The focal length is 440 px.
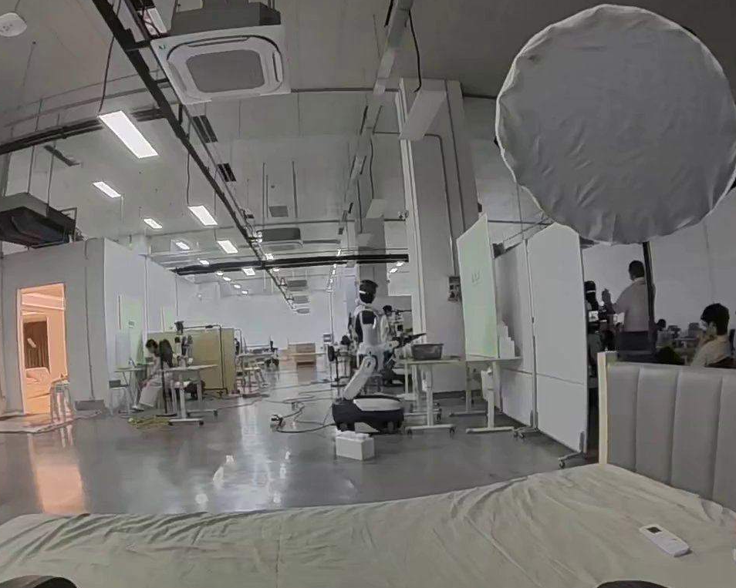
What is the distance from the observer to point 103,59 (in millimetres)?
4946

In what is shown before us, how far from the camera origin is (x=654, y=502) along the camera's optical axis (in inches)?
36.01

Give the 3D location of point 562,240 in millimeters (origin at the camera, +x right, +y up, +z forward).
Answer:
(1463, 436, 3132)

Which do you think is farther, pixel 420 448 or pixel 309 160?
pixel 309 160

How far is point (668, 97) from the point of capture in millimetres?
1088

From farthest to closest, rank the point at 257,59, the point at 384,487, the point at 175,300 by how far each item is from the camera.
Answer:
the point at 175,300 → the point at 257,59 → the point at 384,487

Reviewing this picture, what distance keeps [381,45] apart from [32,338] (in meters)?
7.65

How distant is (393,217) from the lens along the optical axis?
331.38 inches

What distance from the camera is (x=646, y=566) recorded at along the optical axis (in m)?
0.64

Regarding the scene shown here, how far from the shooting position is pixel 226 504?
7.915 feet

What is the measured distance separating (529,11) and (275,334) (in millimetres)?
6635

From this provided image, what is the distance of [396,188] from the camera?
26.816 ft

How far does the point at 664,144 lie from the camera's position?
1.18 metres

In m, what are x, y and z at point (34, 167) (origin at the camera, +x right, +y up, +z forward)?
(-6.114, 2.662, 6.526)

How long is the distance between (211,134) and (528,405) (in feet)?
24.02

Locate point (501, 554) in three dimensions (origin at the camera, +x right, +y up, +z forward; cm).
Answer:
(29.6, -53.9, 79.1)

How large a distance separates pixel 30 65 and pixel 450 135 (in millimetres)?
6564

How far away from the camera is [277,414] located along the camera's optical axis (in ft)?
18.72

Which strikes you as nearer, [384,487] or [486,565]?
[486,565]

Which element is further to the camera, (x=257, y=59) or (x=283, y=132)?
(x=283, y=132)

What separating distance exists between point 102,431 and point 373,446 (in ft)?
12.82

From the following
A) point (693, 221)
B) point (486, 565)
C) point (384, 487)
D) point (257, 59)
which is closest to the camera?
point (486, 565)

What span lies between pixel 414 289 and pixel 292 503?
473.7cm
